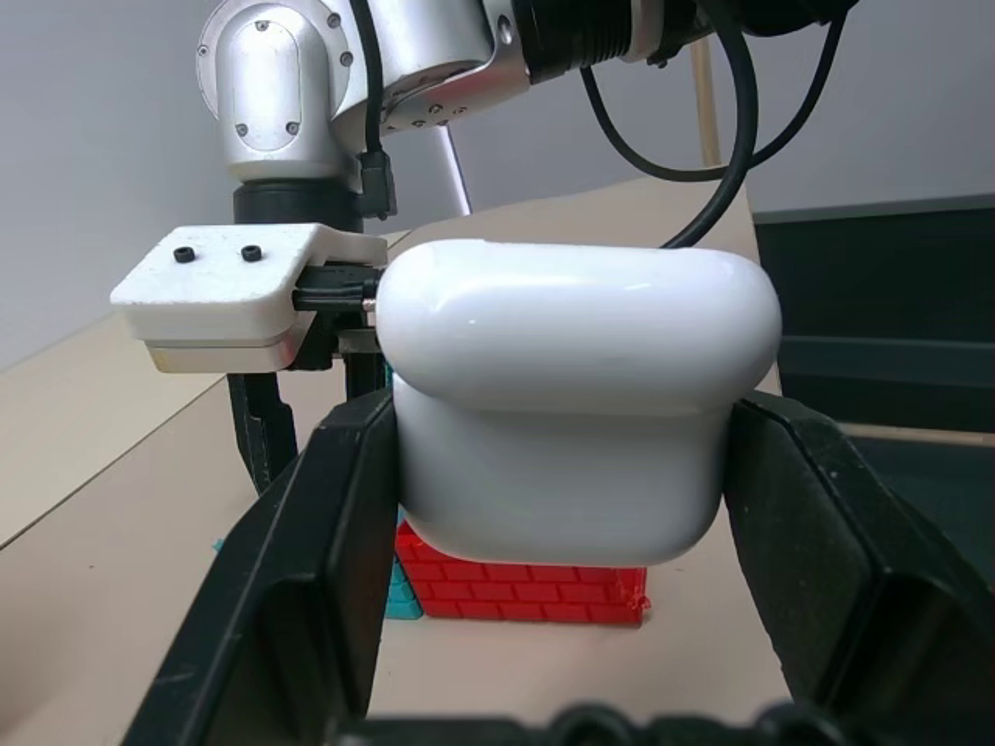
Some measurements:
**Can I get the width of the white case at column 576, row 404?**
About 4.7 centimeters, judging by the image.

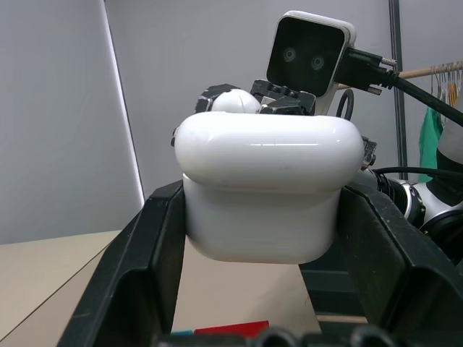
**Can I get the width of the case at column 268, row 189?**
About 4.7 centimeters, judging by the image.

